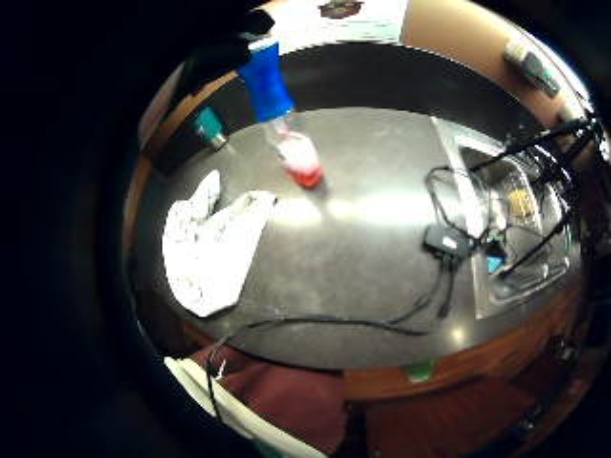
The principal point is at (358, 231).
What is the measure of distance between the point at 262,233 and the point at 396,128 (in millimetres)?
385

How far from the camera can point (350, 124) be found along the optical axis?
33.3 centimetres

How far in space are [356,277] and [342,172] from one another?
19.7 cm

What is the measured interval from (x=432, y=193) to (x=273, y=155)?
1.198 ft

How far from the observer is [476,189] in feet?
0.936

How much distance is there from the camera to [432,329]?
214 mm

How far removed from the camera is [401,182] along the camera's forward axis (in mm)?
287

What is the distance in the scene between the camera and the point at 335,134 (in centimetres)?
32.4

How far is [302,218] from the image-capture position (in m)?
0.268

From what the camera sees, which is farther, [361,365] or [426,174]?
[426,174]

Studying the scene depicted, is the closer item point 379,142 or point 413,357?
point 413,357

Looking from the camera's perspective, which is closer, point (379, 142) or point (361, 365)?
point (361, 365)

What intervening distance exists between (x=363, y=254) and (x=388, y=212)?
3.35 inches

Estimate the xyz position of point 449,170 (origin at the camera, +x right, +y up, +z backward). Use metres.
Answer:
(0.187, 0.123, -0.270)

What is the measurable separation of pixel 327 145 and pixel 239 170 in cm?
24.0

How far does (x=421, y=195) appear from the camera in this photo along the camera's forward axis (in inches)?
11.01

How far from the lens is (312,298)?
0.231 metres

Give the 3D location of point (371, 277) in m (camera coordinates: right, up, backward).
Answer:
(0.021, -0.074, -0.240)

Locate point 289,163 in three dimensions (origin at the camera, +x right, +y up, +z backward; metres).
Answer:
(-0.107, 0.105, -0.213)

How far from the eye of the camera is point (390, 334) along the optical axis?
21.4cm

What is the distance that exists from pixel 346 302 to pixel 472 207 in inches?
12.36
